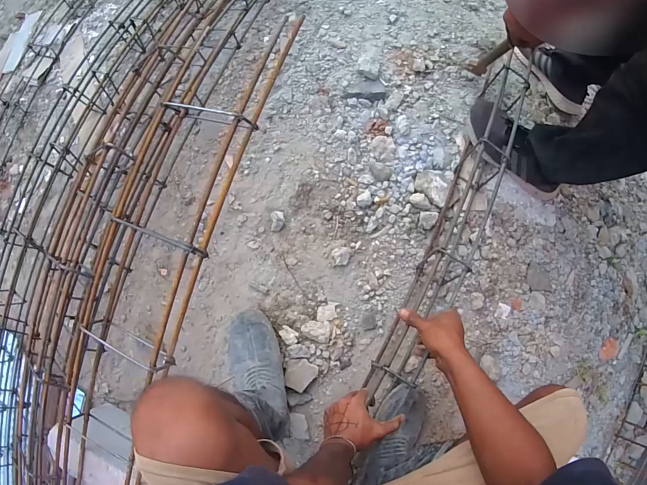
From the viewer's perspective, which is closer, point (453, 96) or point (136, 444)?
point (136, 444)

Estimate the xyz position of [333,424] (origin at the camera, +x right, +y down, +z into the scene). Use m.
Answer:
(0.019, 0.281, 0.501)

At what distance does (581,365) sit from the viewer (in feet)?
1.989

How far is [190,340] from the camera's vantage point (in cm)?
67.5

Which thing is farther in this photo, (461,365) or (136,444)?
(461,365)

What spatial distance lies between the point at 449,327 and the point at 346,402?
0.638ft

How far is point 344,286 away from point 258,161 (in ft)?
1.037

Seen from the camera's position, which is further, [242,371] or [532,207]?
[532,207]

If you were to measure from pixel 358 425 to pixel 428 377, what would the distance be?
225 mm

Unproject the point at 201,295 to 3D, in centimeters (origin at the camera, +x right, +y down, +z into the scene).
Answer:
(-24.8, 10.7, 69.4)

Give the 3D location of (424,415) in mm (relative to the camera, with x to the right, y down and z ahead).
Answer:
(206, 338, 630)

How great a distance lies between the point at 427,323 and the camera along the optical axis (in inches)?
19.29

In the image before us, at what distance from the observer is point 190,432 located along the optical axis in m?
0.222

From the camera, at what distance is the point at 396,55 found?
755 millimetres

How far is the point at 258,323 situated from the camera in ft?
2.005

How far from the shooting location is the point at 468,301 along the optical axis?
0.675 metres

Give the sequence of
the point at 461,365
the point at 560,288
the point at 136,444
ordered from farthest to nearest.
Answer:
the point at 560,288 → the point at 461,365 → the point at 136,444

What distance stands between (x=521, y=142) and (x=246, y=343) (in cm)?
64.3

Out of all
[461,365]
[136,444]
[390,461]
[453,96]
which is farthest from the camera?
[453,96]

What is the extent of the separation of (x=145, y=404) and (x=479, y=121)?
684 mm

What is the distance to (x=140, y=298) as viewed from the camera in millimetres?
687

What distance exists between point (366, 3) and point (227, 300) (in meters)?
0.816

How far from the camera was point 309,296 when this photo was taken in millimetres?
682
